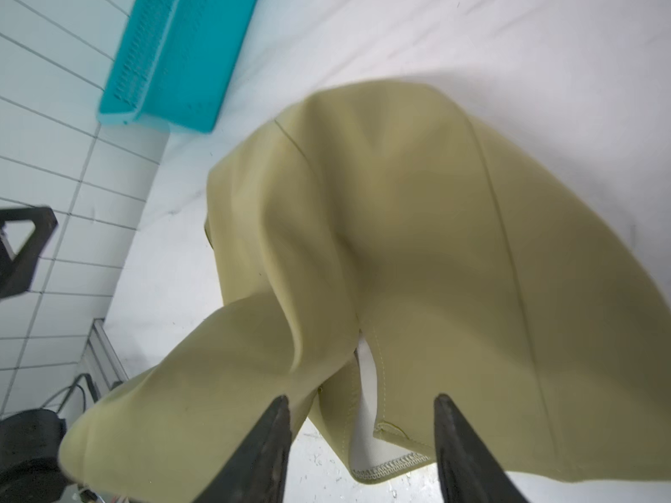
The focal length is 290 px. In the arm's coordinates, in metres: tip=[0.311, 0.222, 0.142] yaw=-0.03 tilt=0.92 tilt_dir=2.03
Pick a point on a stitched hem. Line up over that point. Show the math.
Stitched hem: pixel (388, 470)
Where the gripper would land: (454, 380)
Offset right in the image ~ -0.056 m
Offset up in the image ~ -0.061 m
Image right, in the arm's axes = (cos(yaw), sin(yaw)) = (cos(-0.03), sin(-0.03)) = (1.000, -0.030)
Image up, in the arm's axes = (-sin(yaw), cos(yaw)) = (0.030, 1.000)
Move = offset right * image right + offset up * image up = -0.056 * (1.000, -0.030) + (-0.061) * (0.030, 1.000) = (-0.058, -0.059) m
New position = tip + move = (0.311, 0.222) + (-0.058, -0.059) = (0.253, 0.163) m
Distance to move = sqrt((-0.058)**2 + (-0.059)**2) = 0.083 m
Lined up already (within 0.02 m)? 0.083 >= 0.02, so no
